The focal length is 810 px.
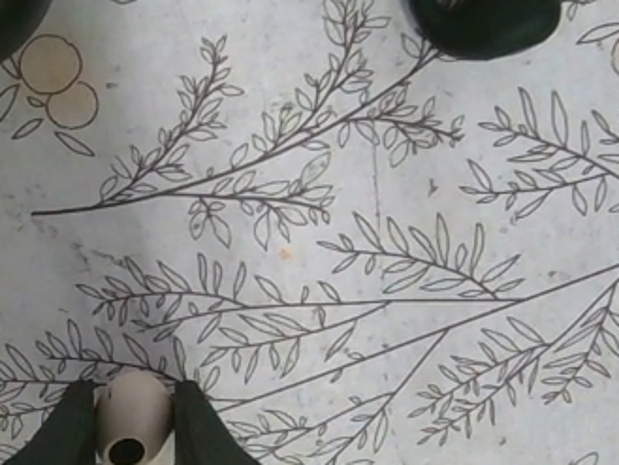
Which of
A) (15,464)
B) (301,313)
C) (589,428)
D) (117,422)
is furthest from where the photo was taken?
(589,428)

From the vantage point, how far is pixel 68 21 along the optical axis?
0.425 feet

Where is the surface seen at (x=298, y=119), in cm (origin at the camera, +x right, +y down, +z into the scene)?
(-0.3, -2.0, 14.5)

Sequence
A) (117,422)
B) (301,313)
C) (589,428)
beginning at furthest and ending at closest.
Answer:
1. (589,428)
2. (301,313)
3. (117,422)

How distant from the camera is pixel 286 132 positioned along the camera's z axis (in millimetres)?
145

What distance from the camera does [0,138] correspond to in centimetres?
13.0

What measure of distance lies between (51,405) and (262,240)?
5.0 cm

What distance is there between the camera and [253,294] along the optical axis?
0.151 m

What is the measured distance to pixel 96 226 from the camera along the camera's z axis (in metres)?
0.139

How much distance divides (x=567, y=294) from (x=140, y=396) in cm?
8.7

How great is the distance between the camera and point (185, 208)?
143mm

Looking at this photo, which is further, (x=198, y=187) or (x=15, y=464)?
(x=198, y=187)

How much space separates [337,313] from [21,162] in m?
0.065

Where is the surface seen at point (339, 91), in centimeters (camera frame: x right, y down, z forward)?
(0.4, -2.4, 14.7)

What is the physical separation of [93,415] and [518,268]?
0.087 metres

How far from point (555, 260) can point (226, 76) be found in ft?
0.245

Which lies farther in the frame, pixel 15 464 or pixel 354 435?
pixel 354 435

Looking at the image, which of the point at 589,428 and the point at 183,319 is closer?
the point at 183,319

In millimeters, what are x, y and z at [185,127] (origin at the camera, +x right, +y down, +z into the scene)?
(-22, -18, 140)

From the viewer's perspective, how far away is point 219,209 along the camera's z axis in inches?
5.70

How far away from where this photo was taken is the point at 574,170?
0.539ft

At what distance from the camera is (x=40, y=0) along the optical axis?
11.3 cm
